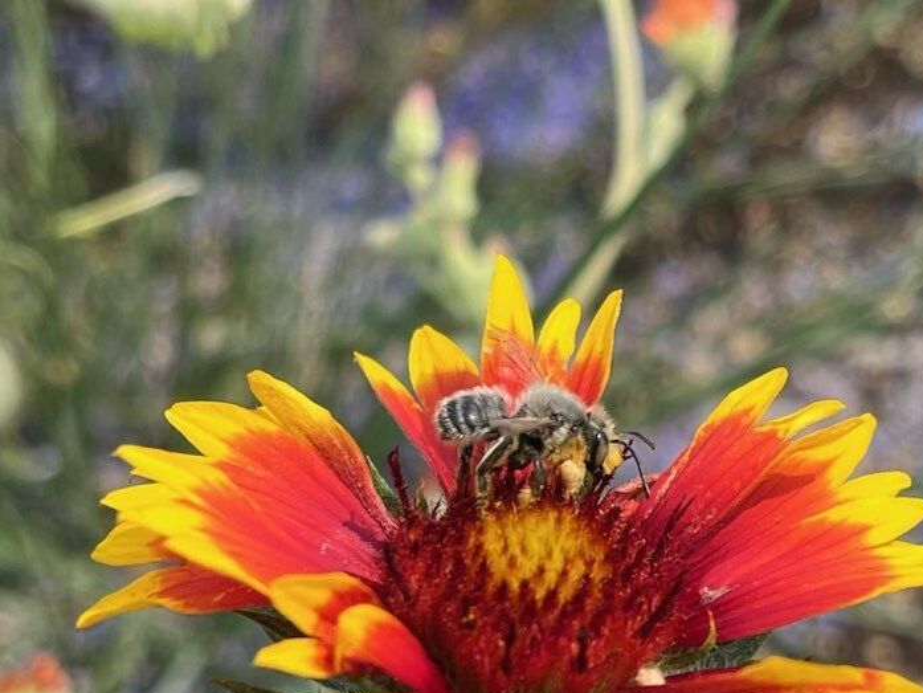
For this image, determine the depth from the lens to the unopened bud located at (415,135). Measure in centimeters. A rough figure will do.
The estimated depth of the unopened bud located at (415,135) from the camera is 21 cm.
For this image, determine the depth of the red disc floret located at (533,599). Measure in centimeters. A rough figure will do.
The estimated depth of the red disc floret located at (533,599) from the camera is 13 cm.
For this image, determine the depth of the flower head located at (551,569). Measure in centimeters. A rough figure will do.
The estimated depth of the flower head located at (551,569) from the camera is 13 cm.
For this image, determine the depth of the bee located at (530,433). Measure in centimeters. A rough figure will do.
The estimated depth of the bee located at (530,433) from the camera is 14 cm.
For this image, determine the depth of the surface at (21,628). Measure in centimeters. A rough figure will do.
The estimated depth of the surface at (21,628) from the camera is 25 cm.
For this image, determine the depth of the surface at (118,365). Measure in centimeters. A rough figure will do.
The estimated depth of the surface at (118,365) from the camera is 28 cm.
